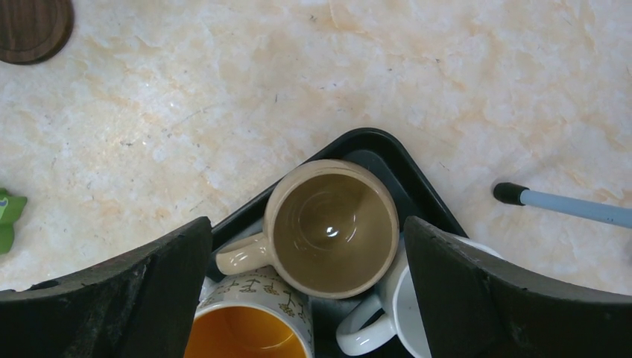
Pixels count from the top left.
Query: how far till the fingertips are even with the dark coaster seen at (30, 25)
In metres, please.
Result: ~0.218 meters.
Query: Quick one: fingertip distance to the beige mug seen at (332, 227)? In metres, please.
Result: ~0.145 meters.
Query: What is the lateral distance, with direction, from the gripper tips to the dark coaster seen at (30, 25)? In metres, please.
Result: Left by 0.258 meters.
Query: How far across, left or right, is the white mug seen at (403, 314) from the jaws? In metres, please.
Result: Right by 0.062 meters.
